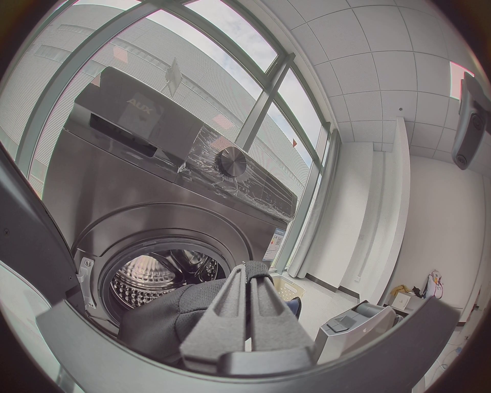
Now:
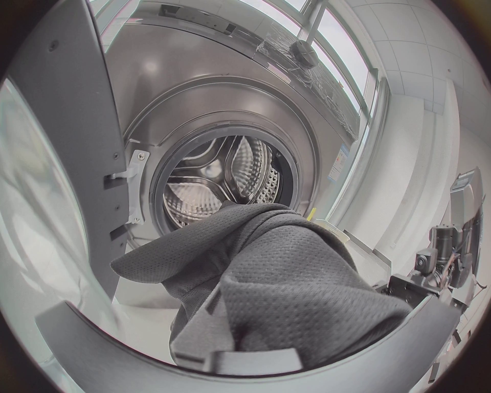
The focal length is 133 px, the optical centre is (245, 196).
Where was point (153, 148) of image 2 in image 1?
[96, 257]
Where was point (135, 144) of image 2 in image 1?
[82, 253]
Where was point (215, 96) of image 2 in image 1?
[143, 218]
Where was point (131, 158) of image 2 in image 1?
[80, 263]
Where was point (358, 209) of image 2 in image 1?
[316, 253]
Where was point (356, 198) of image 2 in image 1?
[313, 243]
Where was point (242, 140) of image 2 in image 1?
hidden
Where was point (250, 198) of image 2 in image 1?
[199, 267]
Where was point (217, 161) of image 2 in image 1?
hidden
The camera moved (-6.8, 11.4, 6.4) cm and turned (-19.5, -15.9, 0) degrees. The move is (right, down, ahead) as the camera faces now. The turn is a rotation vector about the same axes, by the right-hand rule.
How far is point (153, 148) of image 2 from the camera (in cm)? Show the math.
Same point in image 1: (96, 257)
Lens distortion: too large to triangulate
Depth ≈ 16.7 cm
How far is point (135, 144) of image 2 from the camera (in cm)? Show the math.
Same point in image 1: (82, 253)
Lens distortion: too large to triangulate
Depth ≈ 15.3 cm
